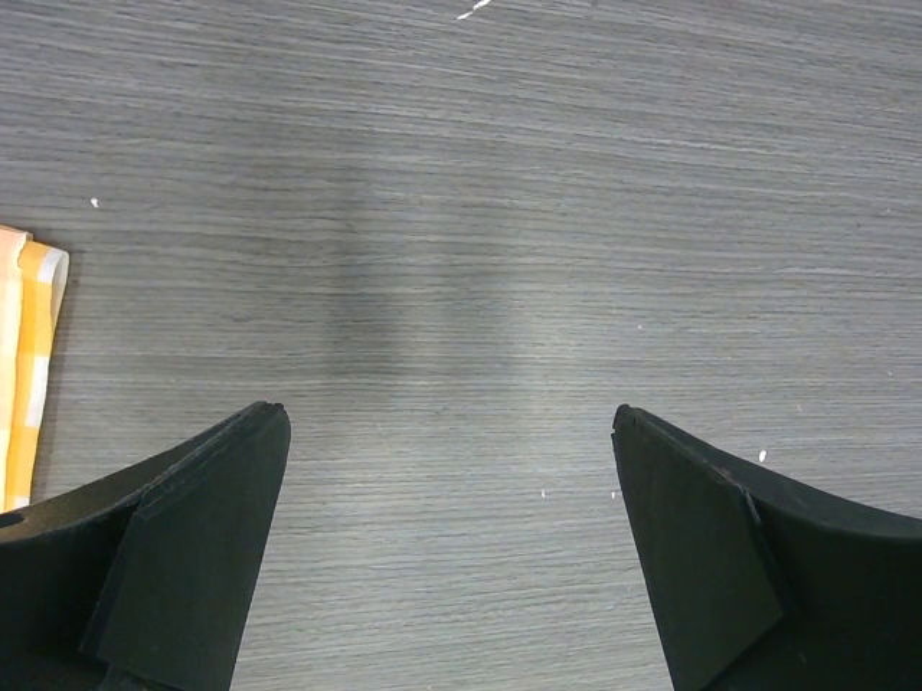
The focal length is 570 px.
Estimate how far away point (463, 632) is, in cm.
25.3
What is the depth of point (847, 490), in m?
0.290
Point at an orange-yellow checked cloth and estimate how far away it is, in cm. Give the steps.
Location: (33, 267)
Opposite edges: (34, 242), (34, 468)
Span in the image = 468 - 242 = 226 px
Actual span ≈ 8.0 cm
Depth = focal length × actual span / span in the image = 570 × 8.0 / 226 = 20.2 cm
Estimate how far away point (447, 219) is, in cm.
22.4
